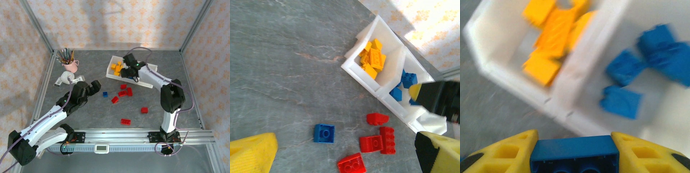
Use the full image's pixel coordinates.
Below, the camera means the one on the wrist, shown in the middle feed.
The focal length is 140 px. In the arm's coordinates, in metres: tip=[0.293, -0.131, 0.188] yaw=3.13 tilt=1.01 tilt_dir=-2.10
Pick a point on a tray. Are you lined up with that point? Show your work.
Tray: pixel (361, 80)
Where the gripper would land, going straight down: (278, 141)
Gap right in the picture ≈ 0.152 m
Gap up in the picture ≈ 0.134 m
Picture right, in the arm's axes = (cos(yaw), sin(yaw)) = (cos(3.13), sin(3.13)) = (-1.000, 0.012)
Picture up, in the arm's axes = (-sin(yaw), cos(yaw)) = (-0.012, -1.000)
Move = gap right · picture right + gap up · picture up = 0.152 · (-1.000, 0.012) + 0.134 · (-0.012, -1.000) = (-0.154, -0.132) m
New position = tip + move = (0.293, -0.131) + (-0.154, -0.132) = (0.139, -0.263) m
Length of the move = √((-0.154)² + (-0.132)²) = 0.203 m
Lined up (within 0.02 m)? 0.203 ≥ 0.02, so no
